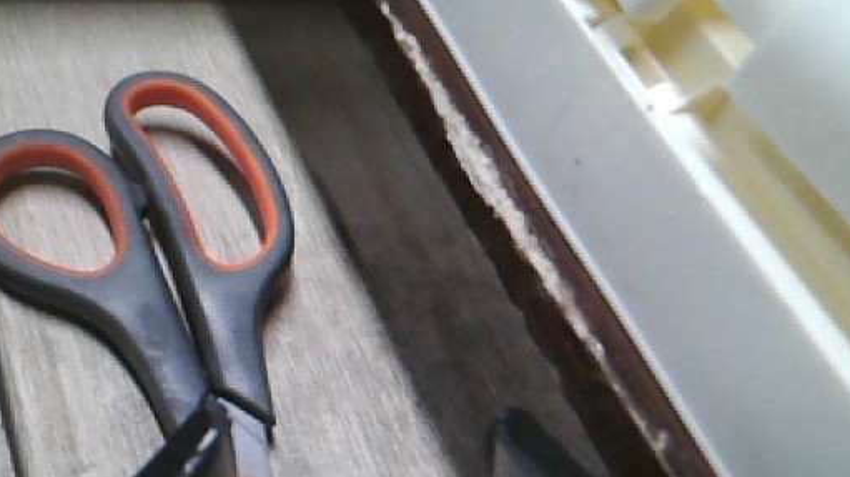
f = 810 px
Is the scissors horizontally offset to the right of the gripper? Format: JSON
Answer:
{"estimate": false}
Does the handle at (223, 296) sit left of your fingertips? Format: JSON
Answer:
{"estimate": true}
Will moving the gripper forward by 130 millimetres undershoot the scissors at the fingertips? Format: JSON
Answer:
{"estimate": false}
